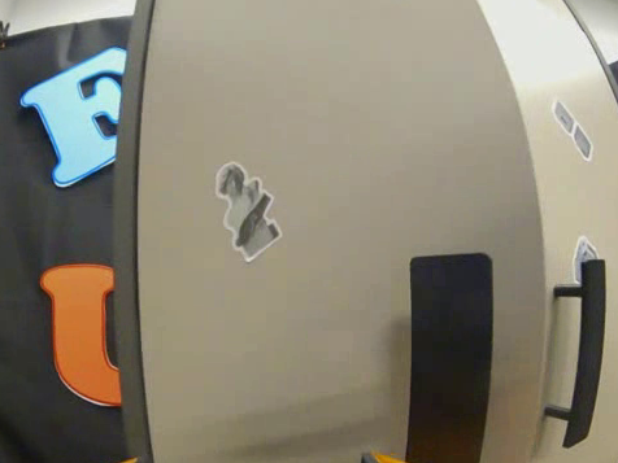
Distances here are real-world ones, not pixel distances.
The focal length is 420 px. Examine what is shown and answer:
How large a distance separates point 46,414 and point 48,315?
0.230 m

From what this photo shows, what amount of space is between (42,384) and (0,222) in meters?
0.382

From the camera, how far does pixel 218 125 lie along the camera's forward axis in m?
0.247

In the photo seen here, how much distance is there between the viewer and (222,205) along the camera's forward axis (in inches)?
9.34

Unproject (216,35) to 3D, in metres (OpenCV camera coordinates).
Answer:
(-0.061, -0.161, 0.262)

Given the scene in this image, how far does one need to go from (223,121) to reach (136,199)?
0.267ft

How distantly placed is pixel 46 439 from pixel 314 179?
811 mm

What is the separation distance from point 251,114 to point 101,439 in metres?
0.756

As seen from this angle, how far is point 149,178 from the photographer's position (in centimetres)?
25.5

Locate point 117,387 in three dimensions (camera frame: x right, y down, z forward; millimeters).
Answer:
(-360, 329, 669)

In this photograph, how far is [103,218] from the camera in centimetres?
74.0

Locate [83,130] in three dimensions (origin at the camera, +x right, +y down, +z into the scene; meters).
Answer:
(-0.458, -0.256, 0.754)

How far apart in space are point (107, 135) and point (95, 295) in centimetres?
37.3

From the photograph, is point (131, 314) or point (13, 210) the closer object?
point (131, 314)

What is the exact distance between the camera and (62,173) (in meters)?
0.735

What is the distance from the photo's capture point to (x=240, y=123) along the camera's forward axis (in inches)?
9.56

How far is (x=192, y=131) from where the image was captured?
0.252 meters

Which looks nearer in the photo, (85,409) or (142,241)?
(142,241)

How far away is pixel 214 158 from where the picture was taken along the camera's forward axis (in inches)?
9.60

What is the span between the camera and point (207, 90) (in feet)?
0.836
